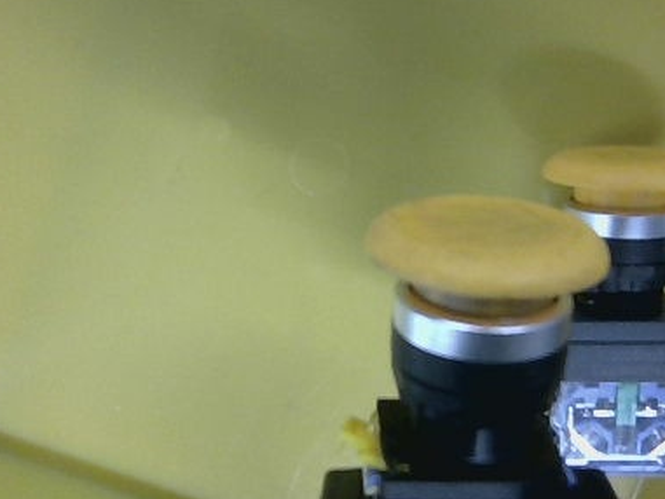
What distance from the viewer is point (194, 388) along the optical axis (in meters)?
0.23

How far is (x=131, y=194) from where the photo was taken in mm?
227

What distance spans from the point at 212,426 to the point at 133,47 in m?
0.11

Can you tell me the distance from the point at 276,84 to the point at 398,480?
0.390 feet

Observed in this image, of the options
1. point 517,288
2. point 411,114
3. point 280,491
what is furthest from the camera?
point 280,491

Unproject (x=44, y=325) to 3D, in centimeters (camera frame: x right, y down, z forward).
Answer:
(-8.1, 2.1, 23.7)

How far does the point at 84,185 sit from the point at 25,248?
2.5 centimetres

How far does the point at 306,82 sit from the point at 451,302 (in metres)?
0.10

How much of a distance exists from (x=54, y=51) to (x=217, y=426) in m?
0.11

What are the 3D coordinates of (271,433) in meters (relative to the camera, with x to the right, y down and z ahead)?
(-0.017, 0.052, 0.235)

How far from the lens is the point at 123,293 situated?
233 millimetres

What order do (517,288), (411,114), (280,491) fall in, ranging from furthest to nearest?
(280,491) → (411,114) → (517,288)

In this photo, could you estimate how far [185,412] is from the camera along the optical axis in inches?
9.33

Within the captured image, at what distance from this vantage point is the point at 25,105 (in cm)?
22.6

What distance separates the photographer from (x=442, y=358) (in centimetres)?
13.3

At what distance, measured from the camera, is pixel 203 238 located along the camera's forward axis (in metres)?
0.23

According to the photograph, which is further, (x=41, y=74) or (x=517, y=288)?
(x=41, y=74)

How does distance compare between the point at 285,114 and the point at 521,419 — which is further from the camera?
the point at 285,114

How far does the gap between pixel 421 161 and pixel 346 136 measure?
0.83 inches

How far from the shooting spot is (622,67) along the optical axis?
0.21 meters

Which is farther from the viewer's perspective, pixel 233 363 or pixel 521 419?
pixel 233 363

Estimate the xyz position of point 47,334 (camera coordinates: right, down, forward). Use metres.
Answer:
(-0.080, 0.024, 0.237)

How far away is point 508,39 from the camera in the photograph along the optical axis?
8.20 inches
